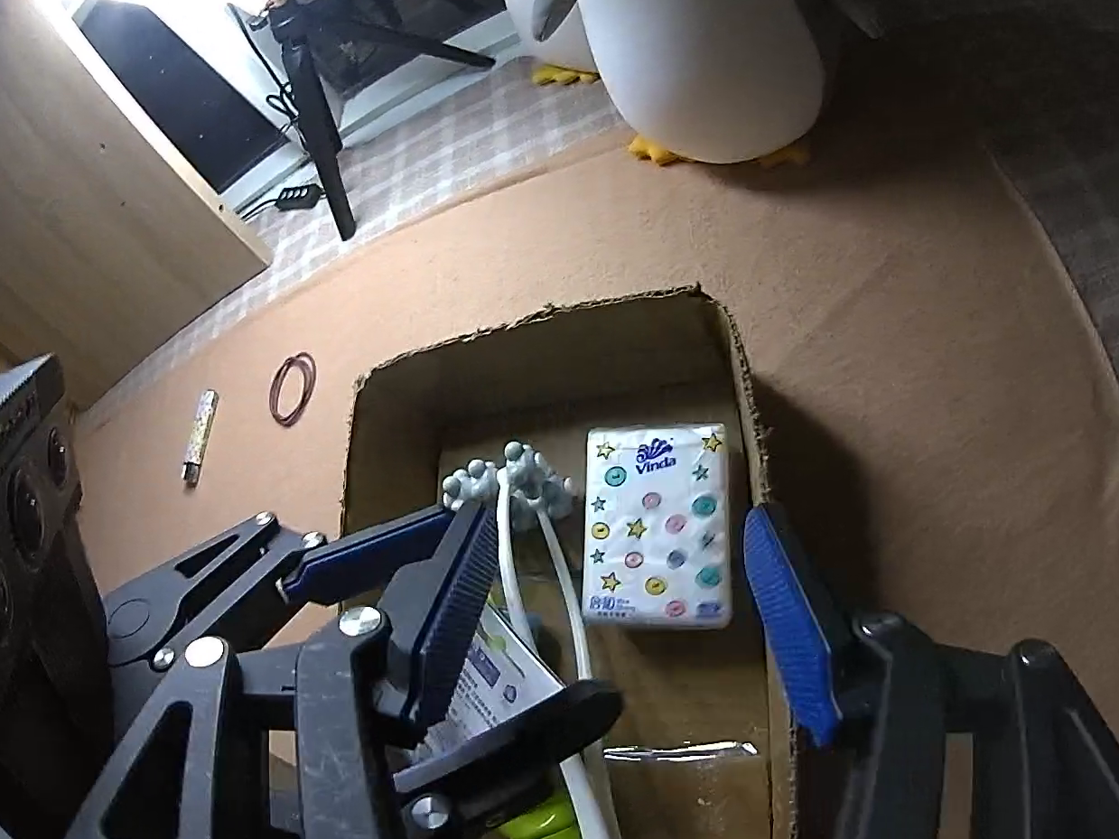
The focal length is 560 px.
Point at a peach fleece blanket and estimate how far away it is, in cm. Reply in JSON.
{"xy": [931, 322], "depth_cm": 21.9}
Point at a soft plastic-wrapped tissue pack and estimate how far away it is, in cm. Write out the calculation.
Pixel: (657, 526)
Opposite edges: (657, 426), (657, 628)
Apparent span = 628 - 426 = 202 px
Actual span ~ 7.4 cm
Depth = focal length * actual span / apparent span = 560 * 7.4 / 202 = 20.5 cm
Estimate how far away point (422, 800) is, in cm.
7.8
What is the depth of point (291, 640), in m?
0.28
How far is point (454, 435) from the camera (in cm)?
27.8
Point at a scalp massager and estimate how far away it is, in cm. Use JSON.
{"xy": [517, 481], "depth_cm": 20.5}
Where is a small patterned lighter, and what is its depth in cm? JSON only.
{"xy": [200, 437], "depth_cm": 37.5}
